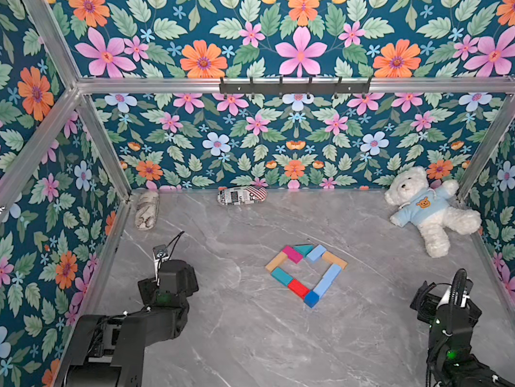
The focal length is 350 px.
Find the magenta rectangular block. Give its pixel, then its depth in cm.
(293, 255), 105.0 cm
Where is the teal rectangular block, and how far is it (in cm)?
(279, 273), 101.7 cm
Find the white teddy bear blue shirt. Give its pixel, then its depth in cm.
(423, 203), 107.1 cm
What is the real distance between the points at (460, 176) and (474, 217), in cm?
29.3
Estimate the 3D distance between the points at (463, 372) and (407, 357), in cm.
23.8
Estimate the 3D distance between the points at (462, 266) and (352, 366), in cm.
46.1
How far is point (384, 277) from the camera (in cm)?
101.4
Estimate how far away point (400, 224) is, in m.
1.116
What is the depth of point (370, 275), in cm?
102.4
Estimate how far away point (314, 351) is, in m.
0.882
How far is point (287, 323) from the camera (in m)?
0.929
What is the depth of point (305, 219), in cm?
115.0
